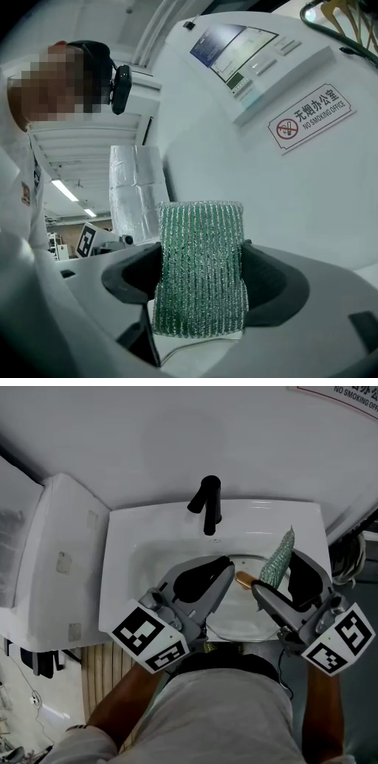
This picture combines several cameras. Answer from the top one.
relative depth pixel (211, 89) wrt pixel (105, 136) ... -114.4 cm
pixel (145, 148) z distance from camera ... 82.4 cm
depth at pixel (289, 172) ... 23.9 cm
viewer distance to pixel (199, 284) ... 7.4 cm
